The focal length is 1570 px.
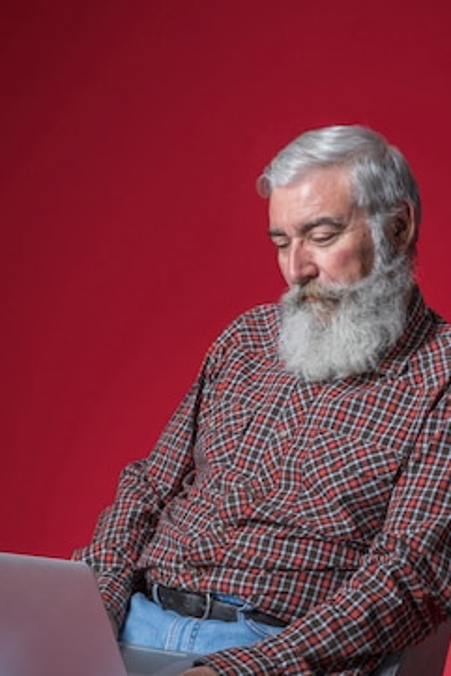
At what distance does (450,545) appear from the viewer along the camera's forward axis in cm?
225

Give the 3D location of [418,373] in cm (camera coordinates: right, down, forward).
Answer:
(29, 5, 241)

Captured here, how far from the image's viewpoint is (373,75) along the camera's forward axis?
13.2 ft

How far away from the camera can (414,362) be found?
2.44m

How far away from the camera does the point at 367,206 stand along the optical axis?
2505 mm

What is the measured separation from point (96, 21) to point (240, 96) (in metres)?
0.43

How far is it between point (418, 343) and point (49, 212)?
1.78 metres

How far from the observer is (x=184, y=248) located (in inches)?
159

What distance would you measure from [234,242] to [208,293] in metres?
0.15

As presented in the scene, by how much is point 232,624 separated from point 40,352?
5.91 ft

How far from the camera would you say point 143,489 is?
8.78 feet

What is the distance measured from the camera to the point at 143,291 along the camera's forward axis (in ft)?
13.3

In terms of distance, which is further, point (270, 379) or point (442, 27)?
point (442, 27)

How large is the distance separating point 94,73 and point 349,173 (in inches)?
67.7

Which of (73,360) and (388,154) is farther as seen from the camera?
(73,360)

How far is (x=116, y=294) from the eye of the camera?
13.3 feet

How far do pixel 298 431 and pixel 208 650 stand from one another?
365 mm

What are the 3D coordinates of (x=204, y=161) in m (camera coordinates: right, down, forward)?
(-0.05, -0.45, 4.05)

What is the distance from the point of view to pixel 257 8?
13.3 ft

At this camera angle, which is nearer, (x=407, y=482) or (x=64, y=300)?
(x=407, y=482)

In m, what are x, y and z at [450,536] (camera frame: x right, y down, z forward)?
(0.32, 0.28, 2.25)
